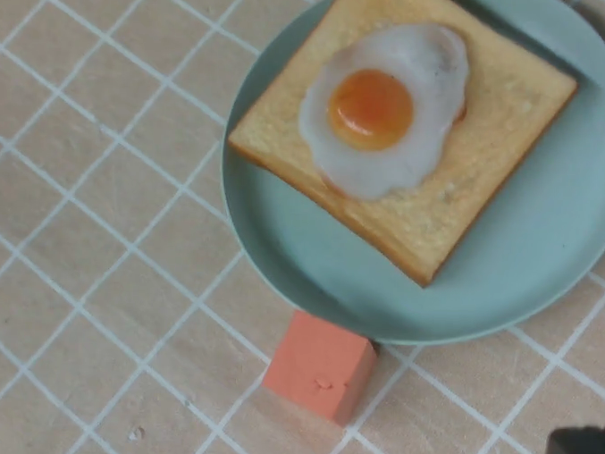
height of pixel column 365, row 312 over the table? Its height is 0.0 centimeters.
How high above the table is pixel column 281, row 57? It's 1.7 centimeters up.
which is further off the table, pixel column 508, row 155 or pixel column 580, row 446 Pixel column 580, row 446 is higher.
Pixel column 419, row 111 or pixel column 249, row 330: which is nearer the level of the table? It's pixel column 249, row 330.
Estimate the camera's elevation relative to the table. It's 36.1 centimeters up.
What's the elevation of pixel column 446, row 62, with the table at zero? Its height is 3.3 centimeters.
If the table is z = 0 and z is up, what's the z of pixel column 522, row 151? Its height is 1.9 centimeters.
